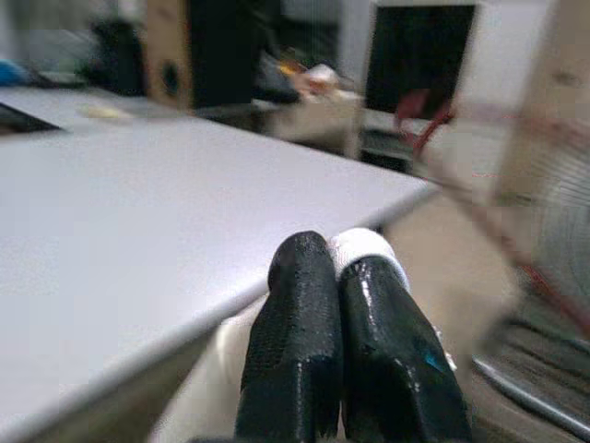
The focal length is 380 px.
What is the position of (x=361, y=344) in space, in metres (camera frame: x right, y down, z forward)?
(0.010, 0.020, 0.061)

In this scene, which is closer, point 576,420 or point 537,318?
point 576,420

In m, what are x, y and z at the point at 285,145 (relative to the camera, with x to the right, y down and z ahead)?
(-0.028, -0.168, 0.820)

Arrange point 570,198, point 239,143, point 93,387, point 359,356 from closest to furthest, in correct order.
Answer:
point 359,356, point 93,387, point 570,198, point 239,143

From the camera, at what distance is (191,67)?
984mm

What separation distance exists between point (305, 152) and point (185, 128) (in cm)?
28.0

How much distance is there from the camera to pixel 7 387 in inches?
8.85

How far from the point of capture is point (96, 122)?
0.853m

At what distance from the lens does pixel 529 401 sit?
1.888 ft

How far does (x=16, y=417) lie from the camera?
20.8 cm

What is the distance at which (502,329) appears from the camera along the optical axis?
0.793 meters

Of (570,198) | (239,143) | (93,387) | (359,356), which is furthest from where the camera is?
(239,143)

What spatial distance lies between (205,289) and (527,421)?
54.6 cm

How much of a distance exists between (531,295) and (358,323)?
0.960m

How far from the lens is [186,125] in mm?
864

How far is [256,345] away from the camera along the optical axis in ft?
0.211

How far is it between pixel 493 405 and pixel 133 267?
0.580 m

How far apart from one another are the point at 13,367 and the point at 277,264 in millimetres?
248

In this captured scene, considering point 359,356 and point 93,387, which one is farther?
point 93,387

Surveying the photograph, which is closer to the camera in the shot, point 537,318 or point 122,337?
point 122,337

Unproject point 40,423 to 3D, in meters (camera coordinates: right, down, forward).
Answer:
(-0.143, 0.111, 0.207)

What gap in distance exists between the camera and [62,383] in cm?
22.9

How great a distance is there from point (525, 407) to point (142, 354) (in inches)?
23.47
